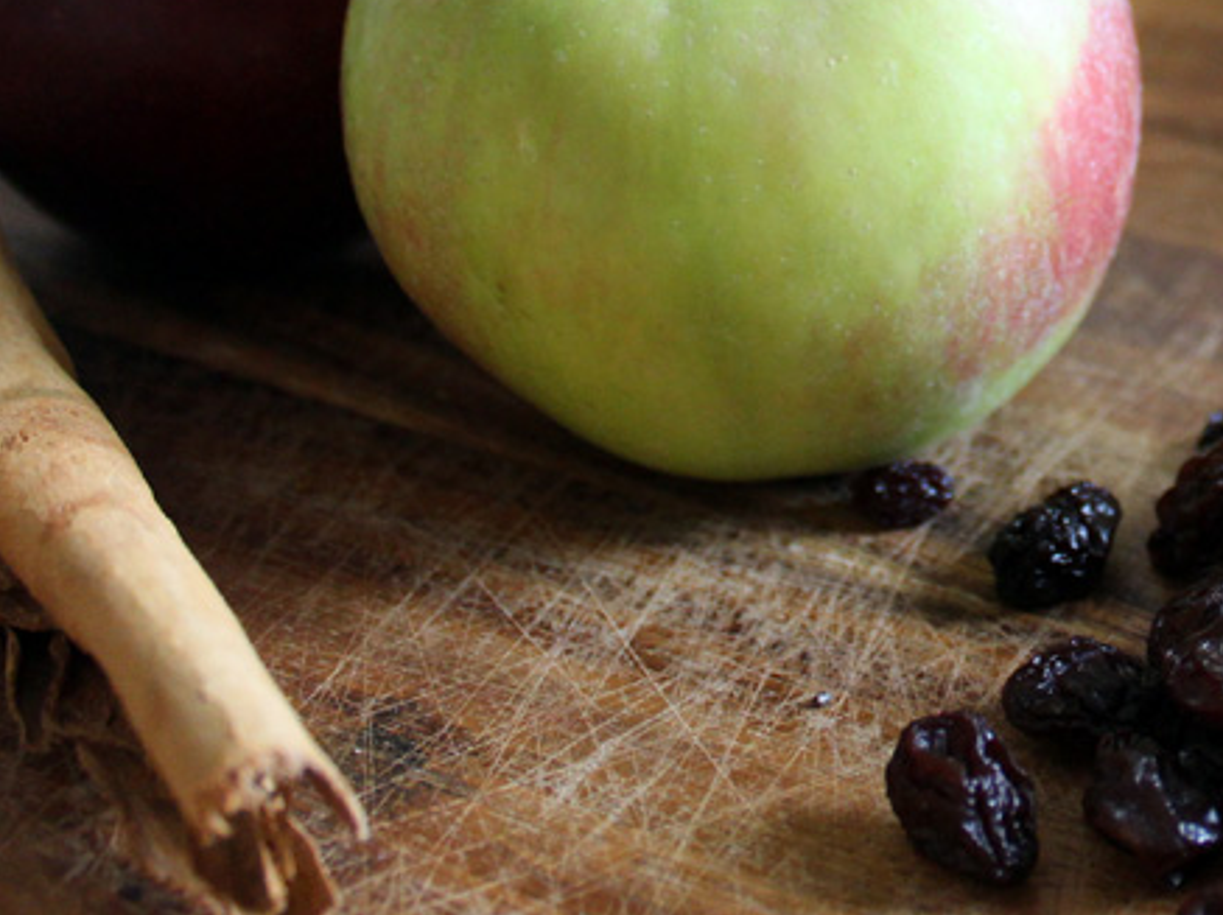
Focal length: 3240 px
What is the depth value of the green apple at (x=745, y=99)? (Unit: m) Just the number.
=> 0.320
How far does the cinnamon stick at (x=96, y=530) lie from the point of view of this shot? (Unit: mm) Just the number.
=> 307
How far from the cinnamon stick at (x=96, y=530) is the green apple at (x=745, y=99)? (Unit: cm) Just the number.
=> 7.4
